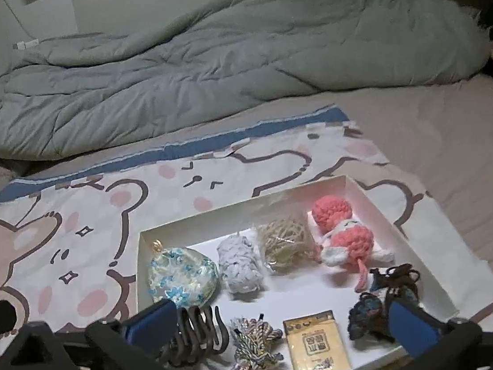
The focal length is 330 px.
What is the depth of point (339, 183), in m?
0.495
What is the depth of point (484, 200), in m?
0.514
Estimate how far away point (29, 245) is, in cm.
47.9
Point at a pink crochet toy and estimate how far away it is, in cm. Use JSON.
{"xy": [346, 243], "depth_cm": 38.8}
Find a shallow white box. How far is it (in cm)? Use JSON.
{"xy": [312, 287], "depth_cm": 40.0}
